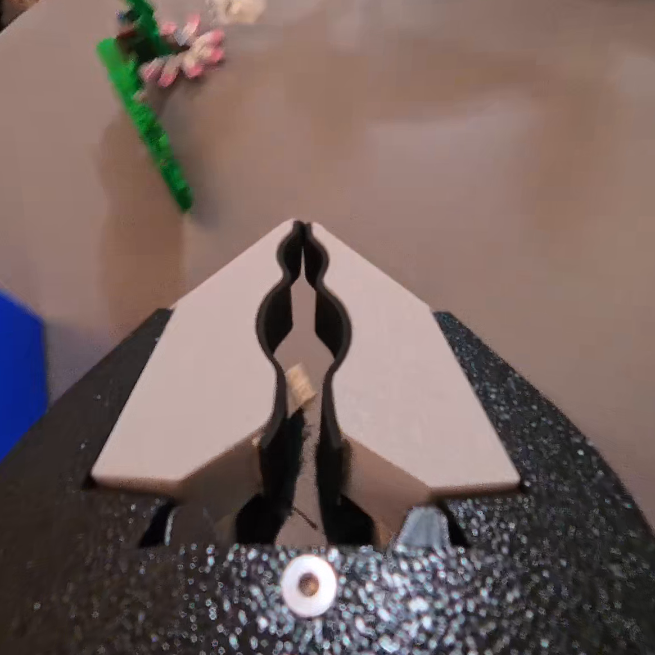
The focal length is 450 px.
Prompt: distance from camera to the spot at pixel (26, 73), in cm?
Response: 32.0 centimeters.

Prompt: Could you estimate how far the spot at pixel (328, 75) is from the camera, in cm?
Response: 28.5 centimeters.

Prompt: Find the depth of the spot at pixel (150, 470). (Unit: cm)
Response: 6.7 centimeters.

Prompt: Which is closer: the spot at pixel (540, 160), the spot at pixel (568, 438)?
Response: The spot at pixel (568, 438).

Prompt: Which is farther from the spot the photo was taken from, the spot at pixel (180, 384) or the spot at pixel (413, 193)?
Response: The spot at pixel (413, 193).

